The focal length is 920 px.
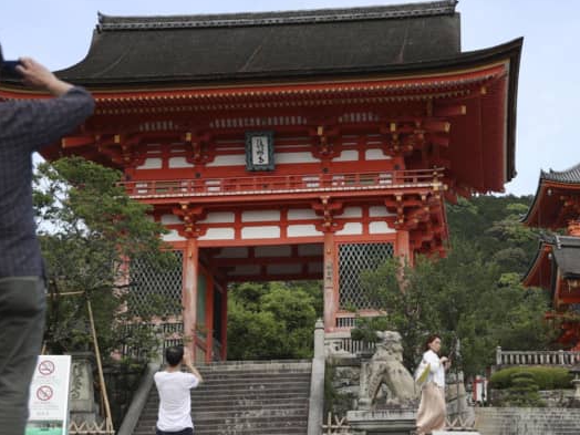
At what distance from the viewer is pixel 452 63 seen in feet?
68.8

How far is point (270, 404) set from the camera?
1720 cm

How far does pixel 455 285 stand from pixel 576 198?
2307 cm

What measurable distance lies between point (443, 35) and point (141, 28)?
30.9 feet

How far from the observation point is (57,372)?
12278mm

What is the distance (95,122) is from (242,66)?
14.4ft

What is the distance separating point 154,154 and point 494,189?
10.9 m

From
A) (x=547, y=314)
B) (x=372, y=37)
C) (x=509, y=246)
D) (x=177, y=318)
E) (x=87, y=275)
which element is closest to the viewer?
(x=87, y=275)

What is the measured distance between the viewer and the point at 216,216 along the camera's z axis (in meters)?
22.8

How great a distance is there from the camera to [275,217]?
22653 mm

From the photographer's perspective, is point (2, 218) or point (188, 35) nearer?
point (2, 218)

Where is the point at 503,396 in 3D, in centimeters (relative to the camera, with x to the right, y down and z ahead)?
(546, 459, 2343)

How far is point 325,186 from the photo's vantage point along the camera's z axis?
22.0 m

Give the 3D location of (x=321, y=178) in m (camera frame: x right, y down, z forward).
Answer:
(0.76, -0.93, 22.22)

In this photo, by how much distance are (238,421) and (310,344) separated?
752 inches

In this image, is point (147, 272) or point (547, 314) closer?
point (147, 272)

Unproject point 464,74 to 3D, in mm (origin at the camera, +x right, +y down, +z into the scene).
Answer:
(3975, -3255, 21026)

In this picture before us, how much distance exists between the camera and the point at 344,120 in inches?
892

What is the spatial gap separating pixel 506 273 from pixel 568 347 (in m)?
15.1

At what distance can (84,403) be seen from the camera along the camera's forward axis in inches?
596

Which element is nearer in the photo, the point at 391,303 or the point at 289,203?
the point at 391,303

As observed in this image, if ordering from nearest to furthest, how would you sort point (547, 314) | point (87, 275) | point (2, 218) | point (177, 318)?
point (2, 218), point (87, 275), point (177, 318), point (547, 314)

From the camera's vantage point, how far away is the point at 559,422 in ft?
58.4
